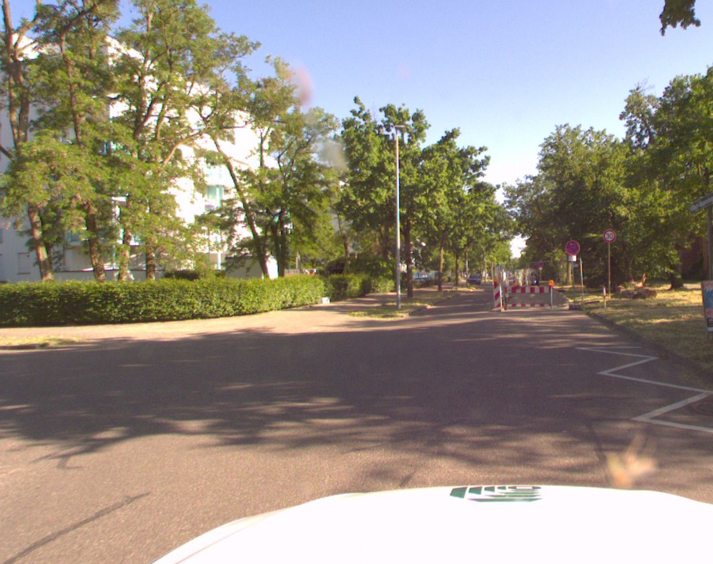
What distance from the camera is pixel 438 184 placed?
98.3 ft

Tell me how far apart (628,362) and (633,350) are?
1.59 metres

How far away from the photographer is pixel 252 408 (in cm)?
751

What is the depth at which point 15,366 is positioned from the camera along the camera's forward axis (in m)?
13.7

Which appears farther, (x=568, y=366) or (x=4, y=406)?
(x=4, y=406)

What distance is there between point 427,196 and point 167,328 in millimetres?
17678

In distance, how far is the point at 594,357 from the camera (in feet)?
30.6

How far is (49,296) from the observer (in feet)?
78.8

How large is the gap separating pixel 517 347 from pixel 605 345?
1.84m

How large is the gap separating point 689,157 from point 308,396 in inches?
821

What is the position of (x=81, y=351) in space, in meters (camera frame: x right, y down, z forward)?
(-6.72, 1.75, 16.47)

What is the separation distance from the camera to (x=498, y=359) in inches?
382

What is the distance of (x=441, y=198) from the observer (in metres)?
30.4

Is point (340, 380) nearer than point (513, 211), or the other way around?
point (340, 380)

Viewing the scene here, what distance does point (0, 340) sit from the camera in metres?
19.9

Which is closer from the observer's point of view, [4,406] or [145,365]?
[4,406]

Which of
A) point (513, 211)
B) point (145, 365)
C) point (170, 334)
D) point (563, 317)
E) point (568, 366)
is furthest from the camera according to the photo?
point (513, 211)

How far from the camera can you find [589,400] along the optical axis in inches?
245

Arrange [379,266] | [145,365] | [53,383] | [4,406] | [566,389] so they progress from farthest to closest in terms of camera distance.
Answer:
[379,266]
[145,365]
[53,383]
[4,406]
[566,389]

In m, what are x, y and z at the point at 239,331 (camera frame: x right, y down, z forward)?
(-3.52, 1.59, 19.64)

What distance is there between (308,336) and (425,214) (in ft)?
56.3

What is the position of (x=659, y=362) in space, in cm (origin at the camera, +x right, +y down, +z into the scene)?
(497, 133, 834)

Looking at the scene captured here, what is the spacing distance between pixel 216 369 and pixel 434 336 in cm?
553
